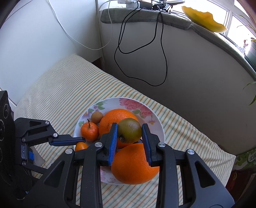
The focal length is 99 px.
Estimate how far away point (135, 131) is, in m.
0.111
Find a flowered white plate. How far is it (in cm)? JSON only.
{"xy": [154, 117], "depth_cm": 19.2}
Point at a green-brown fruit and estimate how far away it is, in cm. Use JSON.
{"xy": [129, 130], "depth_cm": 11.0}
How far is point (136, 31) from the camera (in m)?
0.318
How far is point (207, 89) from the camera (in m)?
0.280
